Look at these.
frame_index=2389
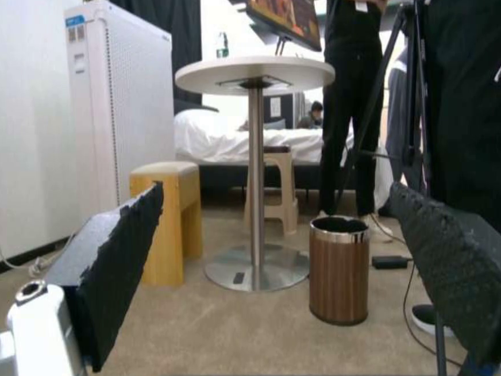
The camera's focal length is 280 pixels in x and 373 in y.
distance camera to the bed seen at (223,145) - 2.63 m
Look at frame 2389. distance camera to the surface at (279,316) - 1.13 m
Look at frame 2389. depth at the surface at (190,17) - 3.20 m
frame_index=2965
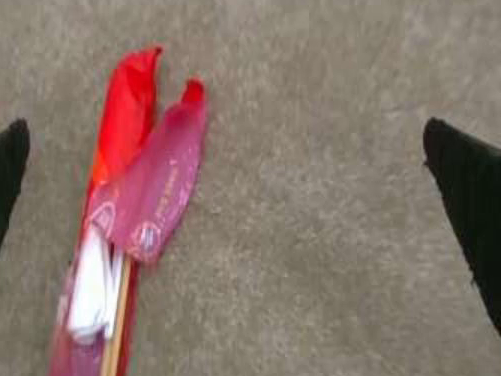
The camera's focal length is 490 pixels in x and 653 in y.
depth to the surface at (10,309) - 0.36 m
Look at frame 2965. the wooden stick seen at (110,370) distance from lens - 0.31 m
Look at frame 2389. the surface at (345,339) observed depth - 0.99 m
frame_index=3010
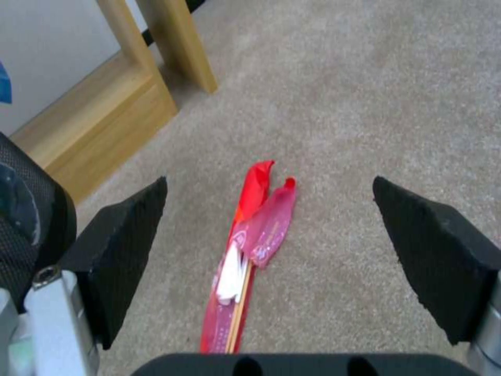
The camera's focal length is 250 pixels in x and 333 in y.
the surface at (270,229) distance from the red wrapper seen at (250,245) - 0.03 m
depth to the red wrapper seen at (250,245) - 0.34 m
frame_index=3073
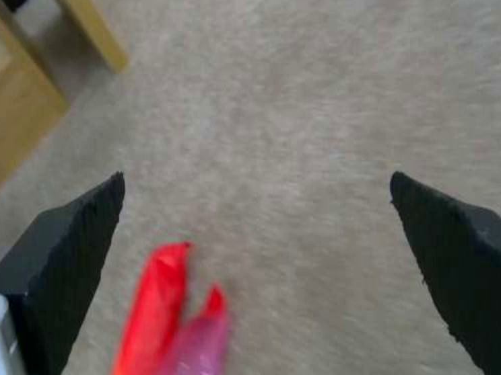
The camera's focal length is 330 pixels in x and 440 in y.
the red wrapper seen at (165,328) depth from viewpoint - 0.24 m
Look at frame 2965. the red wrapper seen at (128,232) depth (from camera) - 0.33 m
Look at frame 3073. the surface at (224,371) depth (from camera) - 0.24 m
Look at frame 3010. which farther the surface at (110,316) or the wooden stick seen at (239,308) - The wooden stick seen at (239,308)
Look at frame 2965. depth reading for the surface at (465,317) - 0.30 m
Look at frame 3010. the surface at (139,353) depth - 0.36 m
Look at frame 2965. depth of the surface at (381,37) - 0.39 m
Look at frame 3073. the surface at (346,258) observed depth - 0.25 m
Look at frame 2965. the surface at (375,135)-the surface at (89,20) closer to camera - The surface at (375,135)
